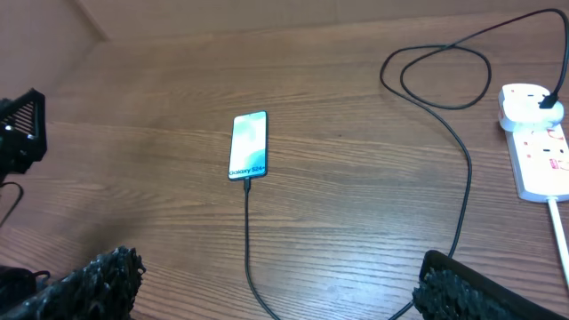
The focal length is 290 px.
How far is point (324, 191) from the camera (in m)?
0.485
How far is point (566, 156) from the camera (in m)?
0.393
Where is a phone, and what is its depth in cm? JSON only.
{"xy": [247, 158], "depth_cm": 55.5}
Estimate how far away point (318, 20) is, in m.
0.756
